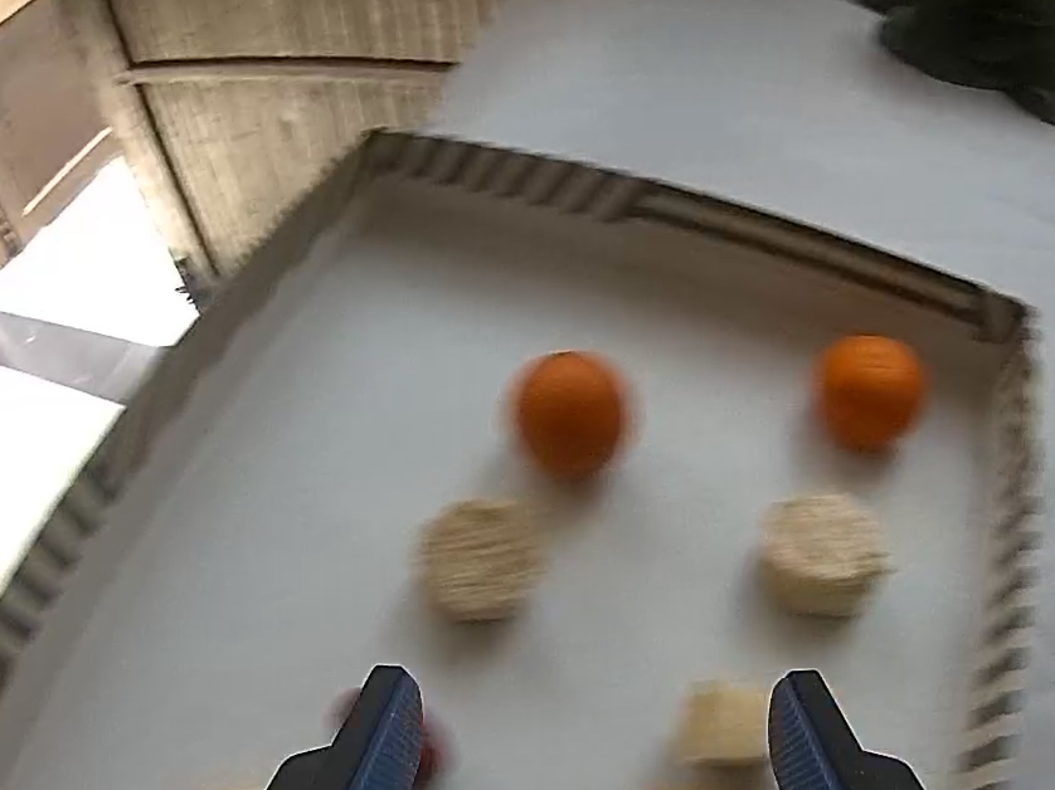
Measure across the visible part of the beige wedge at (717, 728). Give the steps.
True span ≈ 1.8 cm
Edges: (716, 768), (719, 681)
Apparent span = √((719 − 716)² + (768 − 681)²) = 87 px
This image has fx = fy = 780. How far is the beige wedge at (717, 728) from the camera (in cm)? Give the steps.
Distance = focal length × true span / apparent span = 780 × 1.8 / 87 = 16.1 cm
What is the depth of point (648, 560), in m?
0.20
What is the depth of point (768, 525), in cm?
18.4
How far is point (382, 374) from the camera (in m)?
0.22
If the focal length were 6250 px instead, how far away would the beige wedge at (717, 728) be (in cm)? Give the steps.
Distance = focal length × true span / apparent span = 6250 × 1.8 / 87 = 129.3 cm
